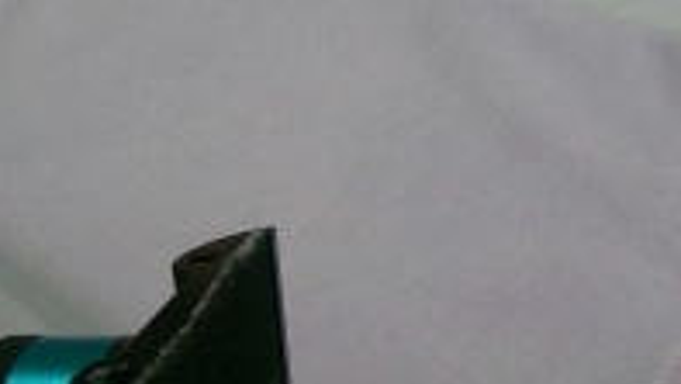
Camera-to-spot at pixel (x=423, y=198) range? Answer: ~22.8 centimetres
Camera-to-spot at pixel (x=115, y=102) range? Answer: ~30.2 centimetres
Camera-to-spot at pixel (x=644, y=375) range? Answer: ~16.6 centimetres
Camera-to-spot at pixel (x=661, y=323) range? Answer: ~17.6 centimetres
